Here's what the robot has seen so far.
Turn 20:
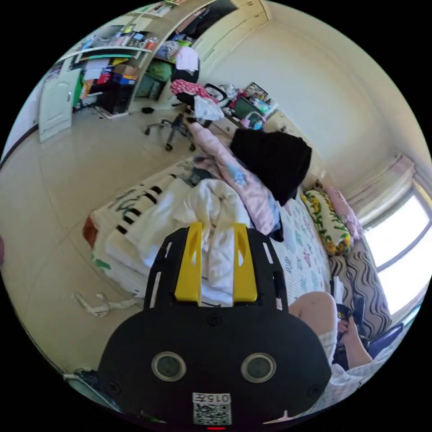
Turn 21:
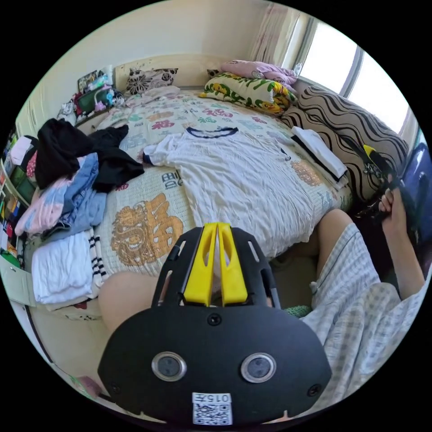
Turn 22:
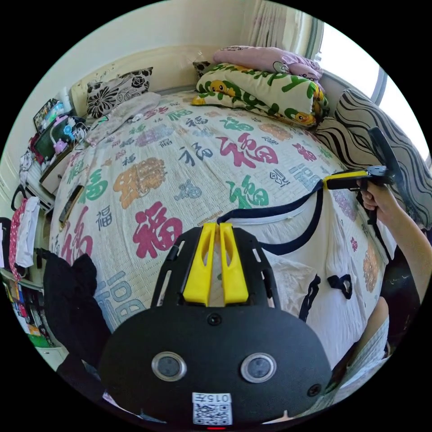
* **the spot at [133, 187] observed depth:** 35 cm.
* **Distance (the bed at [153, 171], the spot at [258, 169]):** 36 cm.
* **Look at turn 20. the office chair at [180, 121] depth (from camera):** 119 cm.
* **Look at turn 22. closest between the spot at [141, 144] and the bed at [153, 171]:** The bed at [153, 171].
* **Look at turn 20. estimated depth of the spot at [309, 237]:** 96 cm.
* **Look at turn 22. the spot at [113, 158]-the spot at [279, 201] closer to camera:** The spot at [279, 201].
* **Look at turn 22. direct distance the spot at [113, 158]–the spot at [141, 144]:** 15 cm.
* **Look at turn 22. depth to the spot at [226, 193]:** 35 cm.
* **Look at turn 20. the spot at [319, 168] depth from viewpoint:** 186 cm.
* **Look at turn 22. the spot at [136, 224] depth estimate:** 30 cm.
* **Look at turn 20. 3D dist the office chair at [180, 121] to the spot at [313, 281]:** 200 cm.
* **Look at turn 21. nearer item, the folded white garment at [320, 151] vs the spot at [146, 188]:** The spot at [146, 188].
